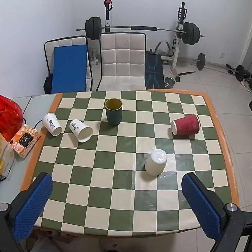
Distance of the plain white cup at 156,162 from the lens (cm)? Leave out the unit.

50.0

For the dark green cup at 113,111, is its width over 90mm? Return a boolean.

false

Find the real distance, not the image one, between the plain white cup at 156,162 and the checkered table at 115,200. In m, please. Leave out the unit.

0.193

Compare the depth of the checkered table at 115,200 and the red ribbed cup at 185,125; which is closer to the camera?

checkered table

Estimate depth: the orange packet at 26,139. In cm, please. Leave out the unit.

60.9

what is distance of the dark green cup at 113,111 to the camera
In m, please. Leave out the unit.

0.633

